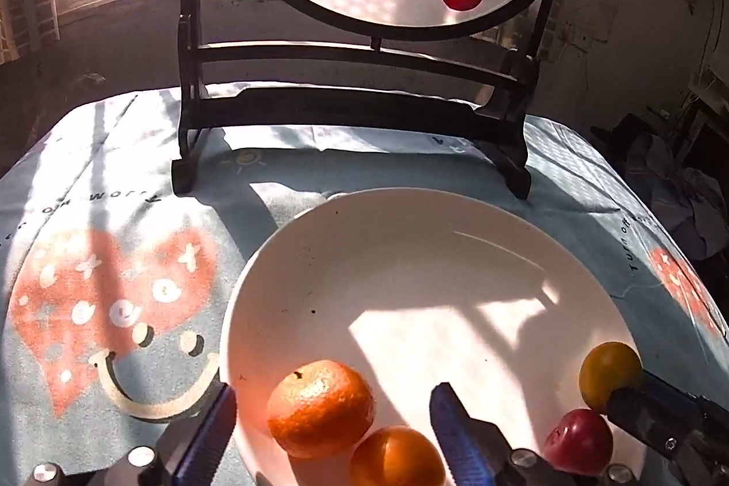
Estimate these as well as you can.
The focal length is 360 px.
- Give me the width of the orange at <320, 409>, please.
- 0.041 m, roughly.
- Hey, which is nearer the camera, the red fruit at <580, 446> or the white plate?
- The red fruit, it seems.
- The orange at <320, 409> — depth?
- The camera is 0.122 m from the orange at <320, 409>.
